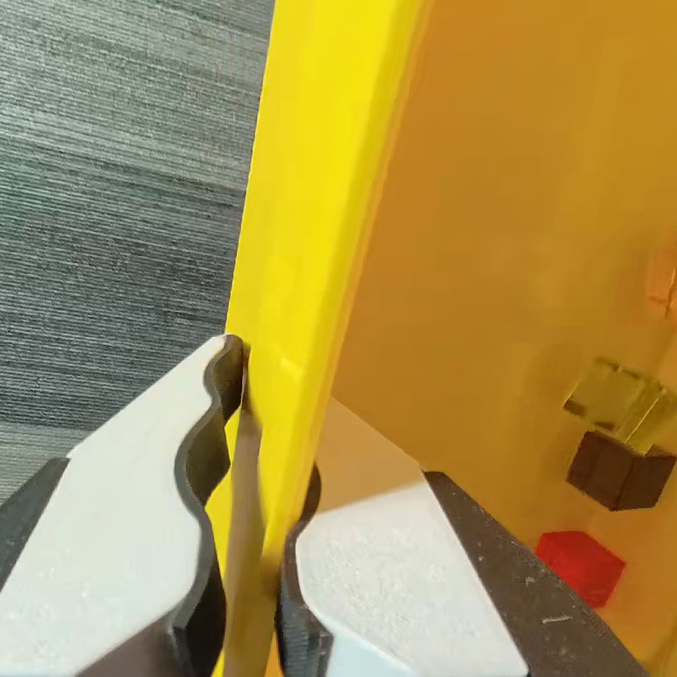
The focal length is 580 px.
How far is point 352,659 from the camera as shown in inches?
2.55

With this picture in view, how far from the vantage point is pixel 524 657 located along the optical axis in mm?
66

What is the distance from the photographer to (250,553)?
3.84 inches

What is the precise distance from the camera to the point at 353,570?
0.244 feet

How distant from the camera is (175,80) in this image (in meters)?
1.009

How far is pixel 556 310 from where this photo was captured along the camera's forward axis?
0.224 meters

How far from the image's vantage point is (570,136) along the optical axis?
0.672ft

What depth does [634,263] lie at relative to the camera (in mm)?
232
